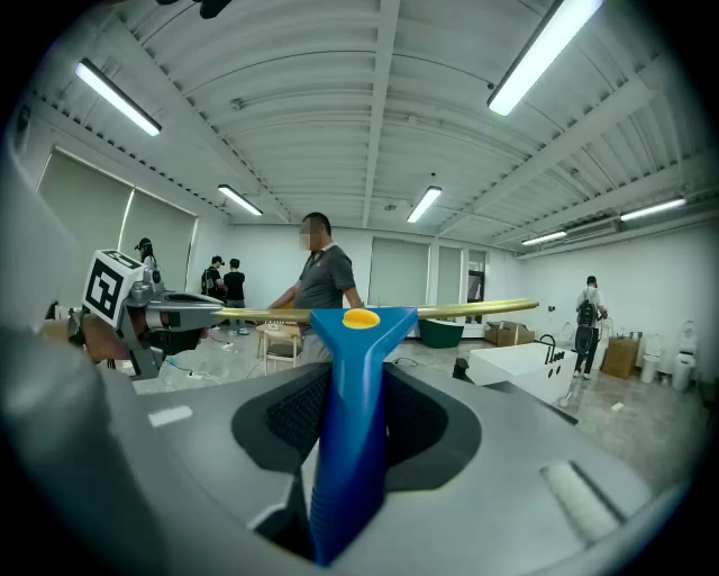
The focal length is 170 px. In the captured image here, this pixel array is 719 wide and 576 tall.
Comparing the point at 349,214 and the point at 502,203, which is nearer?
the point at 502,203

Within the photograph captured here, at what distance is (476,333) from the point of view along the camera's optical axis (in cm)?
407.3

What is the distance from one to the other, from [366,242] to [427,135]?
287.9 centimetres

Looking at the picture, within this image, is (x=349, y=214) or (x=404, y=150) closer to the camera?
(x=404, y=150)

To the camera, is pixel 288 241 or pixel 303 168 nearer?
pixel 303 168

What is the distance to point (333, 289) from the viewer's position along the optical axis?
108.4 centimetres

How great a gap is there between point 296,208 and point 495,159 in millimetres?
3750

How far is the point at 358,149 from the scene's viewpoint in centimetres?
174.9

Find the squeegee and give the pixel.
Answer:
(346, 416)

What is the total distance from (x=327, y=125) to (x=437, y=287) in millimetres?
4080

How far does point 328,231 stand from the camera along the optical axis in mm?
1170

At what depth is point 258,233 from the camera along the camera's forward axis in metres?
4.110

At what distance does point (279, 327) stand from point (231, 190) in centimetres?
225.1

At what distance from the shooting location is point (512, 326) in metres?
3.106

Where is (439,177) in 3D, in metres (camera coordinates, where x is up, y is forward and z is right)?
(1.511, 2.102, 1.135)

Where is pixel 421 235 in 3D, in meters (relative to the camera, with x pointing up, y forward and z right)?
(1.223, 4.268, 1.602)

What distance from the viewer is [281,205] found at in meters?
3.375

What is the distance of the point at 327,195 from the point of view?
2822 mm
